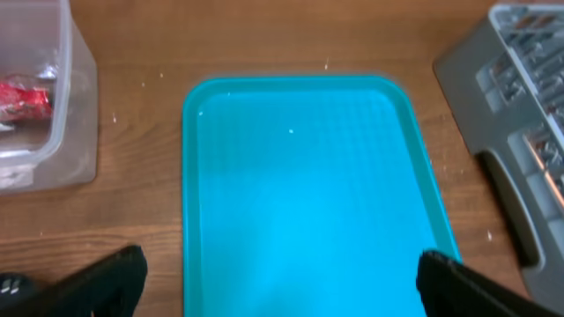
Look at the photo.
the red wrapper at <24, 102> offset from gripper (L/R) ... 24.3 cm to the left.
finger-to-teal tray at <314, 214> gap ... 24.0 cm.
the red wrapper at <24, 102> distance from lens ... 26.6 cm.
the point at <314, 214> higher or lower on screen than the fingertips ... Higher.
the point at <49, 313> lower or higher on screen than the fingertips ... Lower.
